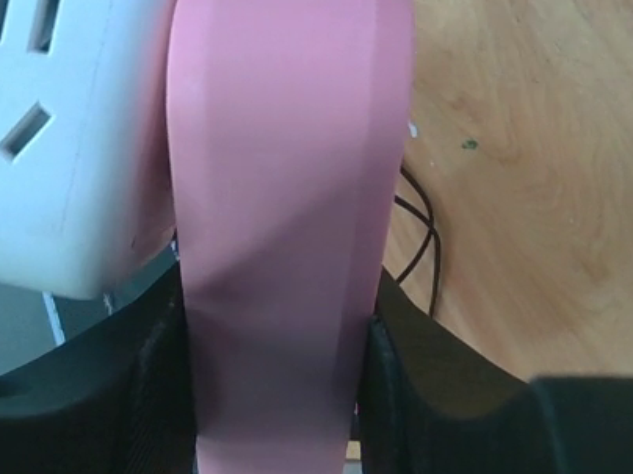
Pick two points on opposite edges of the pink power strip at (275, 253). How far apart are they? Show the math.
Actual size ≈ 2.8 cm
Endpoints: (181, 249), (381, 259)
Size in the image = √((381 - 181)² + (259 - 249)²) = 200 px
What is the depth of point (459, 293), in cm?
25.2
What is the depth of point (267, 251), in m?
0.094
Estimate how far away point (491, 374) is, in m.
0.080
